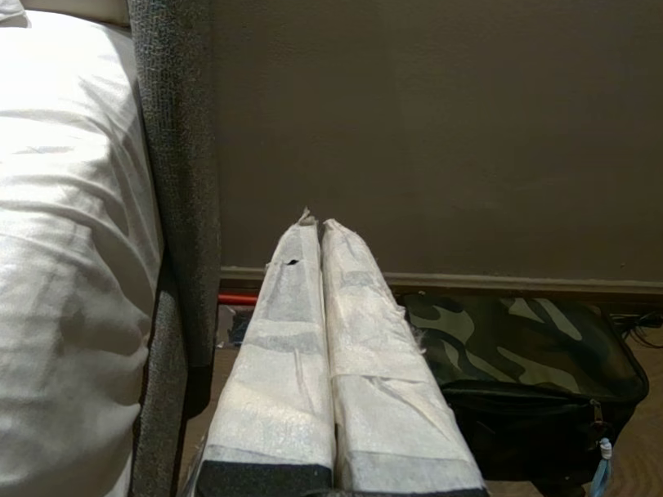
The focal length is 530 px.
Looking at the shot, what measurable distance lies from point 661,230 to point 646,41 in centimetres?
36.5

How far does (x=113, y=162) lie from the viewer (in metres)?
0.40

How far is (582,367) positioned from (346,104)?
495 mm

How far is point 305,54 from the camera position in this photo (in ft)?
2.39

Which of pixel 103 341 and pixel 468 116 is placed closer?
pixel 103 341

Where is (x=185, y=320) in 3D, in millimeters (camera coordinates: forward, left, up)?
(678, 195, -97)

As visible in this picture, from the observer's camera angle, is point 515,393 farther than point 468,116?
No

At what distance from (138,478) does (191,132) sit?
1.112 feet

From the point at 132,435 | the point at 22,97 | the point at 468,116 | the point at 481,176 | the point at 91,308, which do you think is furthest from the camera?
the point at 481,176

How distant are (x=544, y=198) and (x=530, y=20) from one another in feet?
1.00

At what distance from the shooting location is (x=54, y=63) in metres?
0.42

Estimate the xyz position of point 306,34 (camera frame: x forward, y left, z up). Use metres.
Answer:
(0.712, 0.037, 0.286)

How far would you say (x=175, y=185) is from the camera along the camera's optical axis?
0.53 meters

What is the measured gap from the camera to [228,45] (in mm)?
710

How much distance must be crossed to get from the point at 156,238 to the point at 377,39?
0.41 m

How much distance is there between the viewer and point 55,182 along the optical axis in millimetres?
338

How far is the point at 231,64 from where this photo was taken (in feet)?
2.39

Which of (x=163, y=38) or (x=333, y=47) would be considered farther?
(x=333, y=47)

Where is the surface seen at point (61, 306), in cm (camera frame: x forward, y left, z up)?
(29.5, 16.1, -3.5)

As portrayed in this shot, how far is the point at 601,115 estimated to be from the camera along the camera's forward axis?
823 mm

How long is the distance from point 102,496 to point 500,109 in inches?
28.29

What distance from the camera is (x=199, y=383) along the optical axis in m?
0.87

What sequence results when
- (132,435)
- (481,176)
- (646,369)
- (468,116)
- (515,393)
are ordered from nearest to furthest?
(132,435), (515,393), (468,116), (481,176), (646,369)
